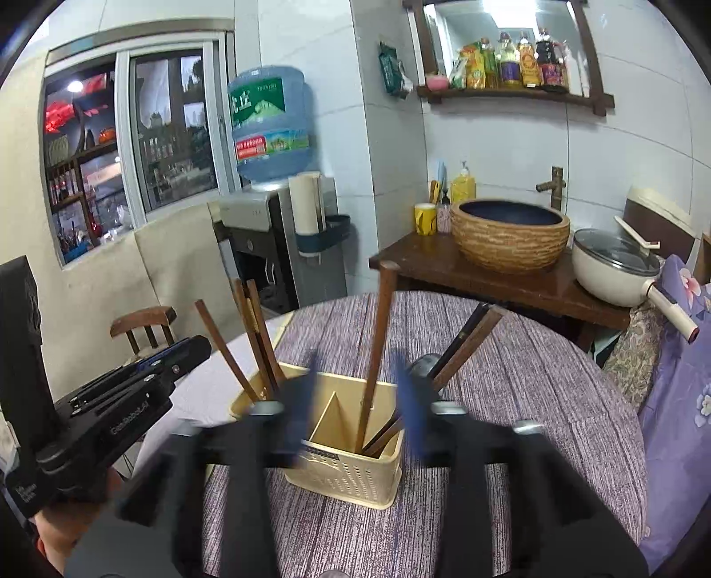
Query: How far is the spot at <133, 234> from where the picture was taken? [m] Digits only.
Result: 0.663
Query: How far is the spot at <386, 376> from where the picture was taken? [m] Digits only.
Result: 0.407
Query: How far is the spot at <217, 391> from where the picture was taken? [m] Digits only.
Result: 0.403
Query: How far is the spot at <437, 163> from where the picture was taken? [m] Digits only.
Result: 1.015
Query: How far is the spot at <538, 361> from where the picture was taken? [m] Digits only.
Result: 0.381
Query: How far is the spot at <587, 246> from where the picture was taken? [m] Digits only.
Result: 0.475
